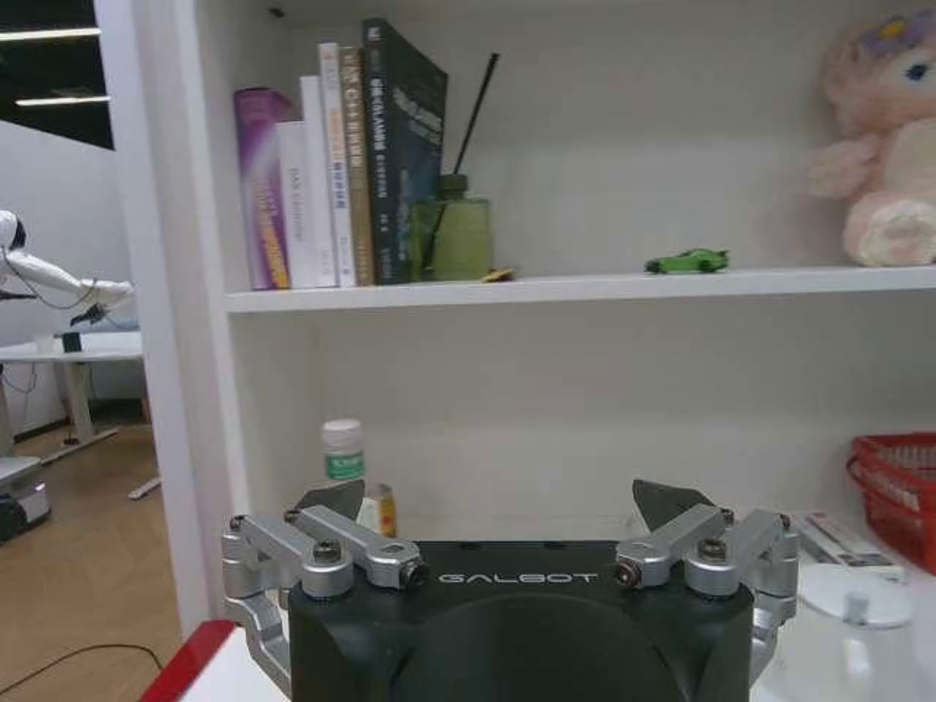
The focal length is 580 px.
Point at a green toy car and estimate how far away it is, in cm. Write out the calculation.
Position in the image: (686, 261)
Opposite edges: (648, 261), (729, 261)
Size in the image = 729 - 648 = 81 px
Real size ≈ 7.8 cm
Depth = focal length × real size / size in the image = 580 × 7.8 / 81 = 55.9 cm
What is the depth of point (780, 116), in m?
0.710
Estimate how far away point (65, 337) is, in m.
2.911
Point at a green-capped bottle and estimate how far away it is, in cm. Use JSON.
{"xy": [342, 452], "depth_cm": 59.8}
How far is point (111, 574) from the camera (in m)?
2.149
